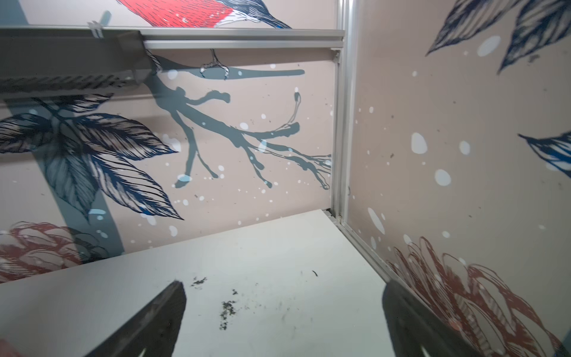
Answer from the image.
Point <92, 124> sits 40.0 cm from the camera.
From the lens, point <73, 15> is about 34.5 cm away.
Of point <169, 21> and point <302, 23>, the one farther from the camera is point <302, 23>.
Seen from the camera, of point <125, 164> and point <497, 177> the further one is point <125, 164>.
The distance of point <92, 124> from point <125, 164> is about 9.1 cm.
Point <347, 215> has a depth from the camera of 59.7 cm.
